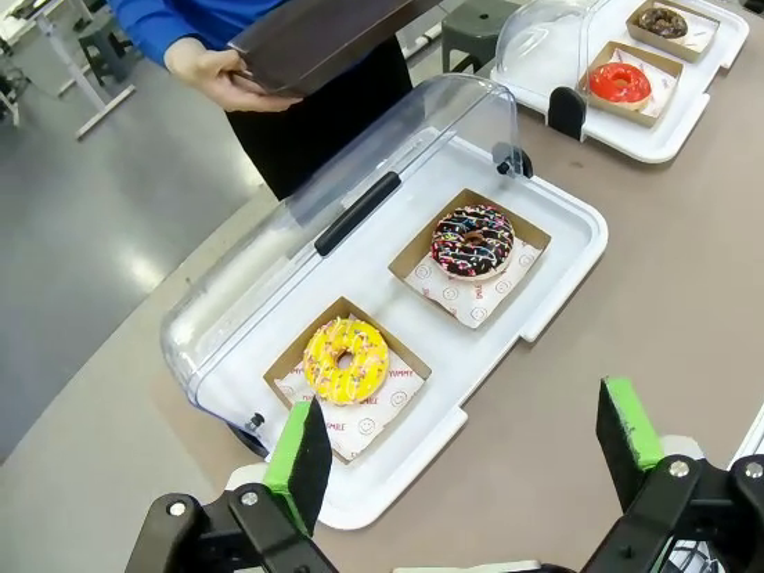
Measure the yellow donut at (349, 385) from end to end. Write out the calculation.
Real span ≈ 9.2 cm
Edges: (327, 399), (366, 322)
Span in the image = sqrt((366 - 327)^2 + (399 - 322)^2) = 86 px
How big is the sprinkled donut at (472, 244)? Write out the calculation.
Real span ≈ 9.2 cm
Edges: (432, 242), (514, 242)
Span in the image = 514 - 432 = 82 px
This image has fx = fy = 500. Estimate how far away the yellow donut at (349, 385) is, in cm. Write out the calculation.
Distance from the camera = focal length * real span / span in the image = 500 * 9.2 / 86 = 53.5 cm
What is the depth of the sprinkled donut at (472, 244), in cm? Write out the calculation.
Distance from the camera = focal length * real span / span in the image = 500 * 9.2 / 82 = 56.1 cm
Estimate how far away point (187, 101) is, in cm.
243.3
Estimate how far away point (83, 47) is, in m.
2.63
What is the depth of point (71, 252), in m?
1.98
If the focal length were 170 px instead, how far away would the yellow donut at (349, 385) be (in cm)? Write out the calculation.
Distance from the camera = focal length * real span / span in the image = 170 * 9.2 / 86 = 18.2 cm
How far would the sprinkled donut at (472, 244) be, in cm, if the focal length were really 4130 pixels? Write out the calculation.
Distance from the camera = focal length * real span / span in the image = 4130 * 9.2 / 82 = 463.4 cm
